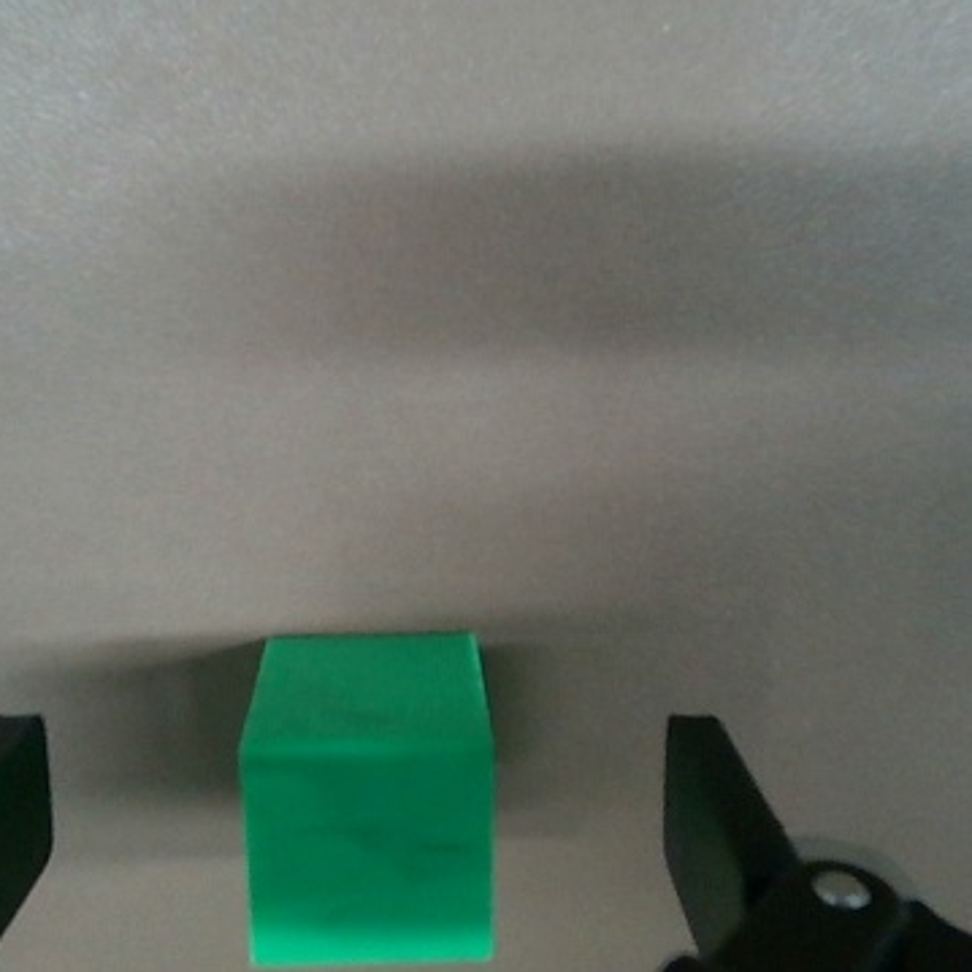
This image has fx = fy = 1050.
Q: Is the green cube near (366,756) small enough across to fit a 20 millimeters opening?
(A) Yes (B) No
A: (B) No
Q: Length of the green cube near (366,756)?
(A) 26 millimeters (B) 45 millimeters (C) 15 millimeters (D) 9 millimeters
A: (B) 45 millimeters
